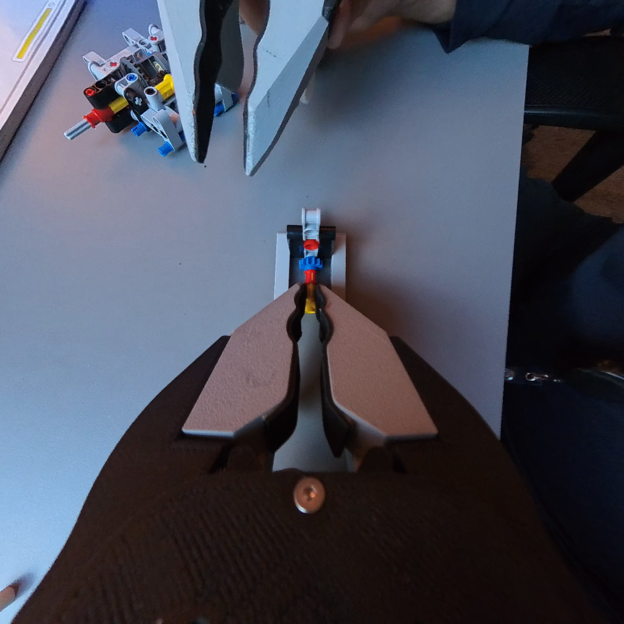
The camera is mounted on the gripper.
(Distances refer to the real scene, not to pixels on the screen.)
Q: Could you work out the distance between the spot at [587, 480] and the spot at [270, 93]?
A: roughly 11.3 inches
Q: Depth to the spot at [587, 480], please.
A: roughly 6.7 inches
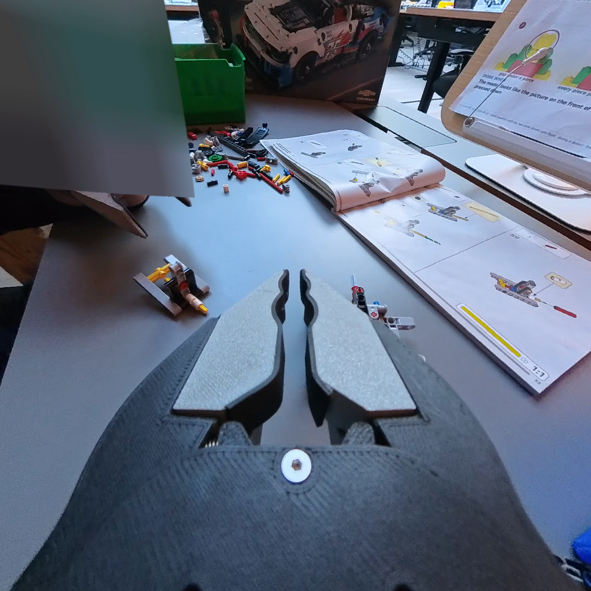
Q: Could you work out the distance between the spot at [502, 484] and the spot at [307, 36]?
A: roughly 33.2 inches
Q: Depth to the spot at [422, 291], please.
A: roughly 9.5 inches
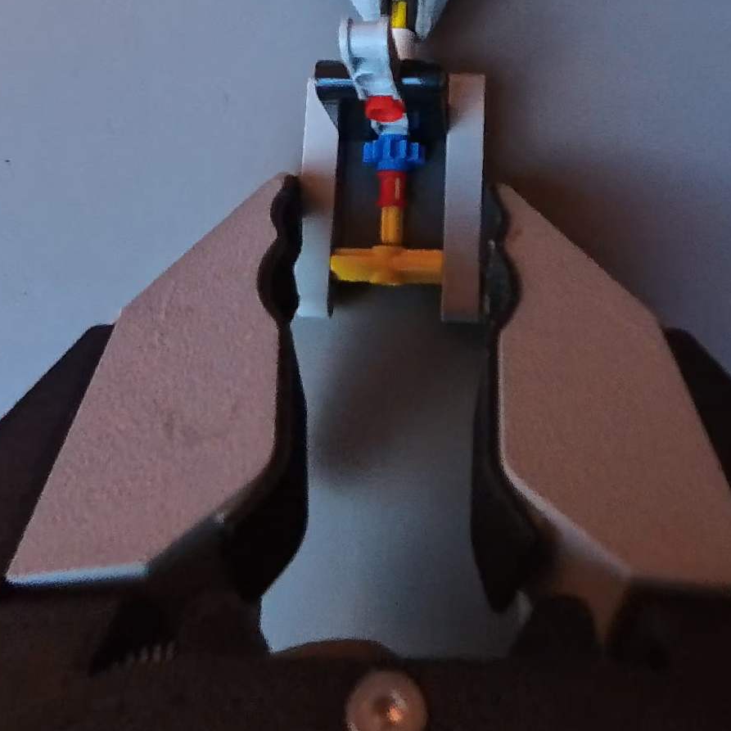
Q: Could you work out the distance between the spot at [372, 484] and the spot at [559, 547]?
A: roughly 3.2 inches
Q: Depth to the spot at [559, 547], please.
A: roughly 2.8 inches
